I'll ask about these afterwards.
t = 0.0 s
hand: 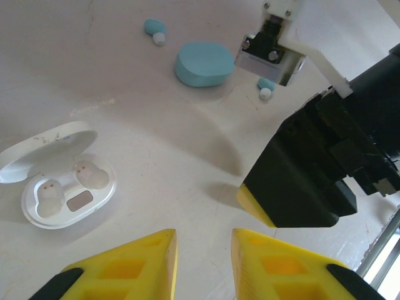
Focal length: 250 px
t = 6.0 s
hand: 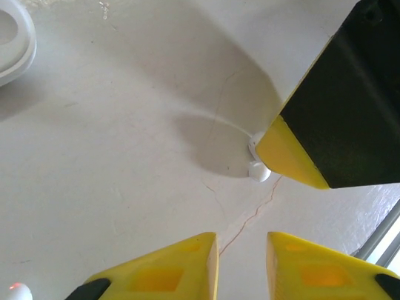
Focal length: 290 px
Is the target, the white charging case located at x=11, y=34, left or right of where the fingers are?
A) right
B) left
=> B
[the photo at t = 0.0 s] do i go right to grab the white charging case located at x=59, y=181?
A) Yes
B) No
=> B
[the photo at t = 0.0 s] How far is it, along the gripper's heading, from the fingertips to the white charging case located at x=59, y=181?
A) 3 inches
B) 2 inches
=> A
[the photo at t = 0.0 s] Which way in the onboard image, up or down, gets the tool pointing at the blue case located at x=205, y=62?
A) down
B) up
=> B
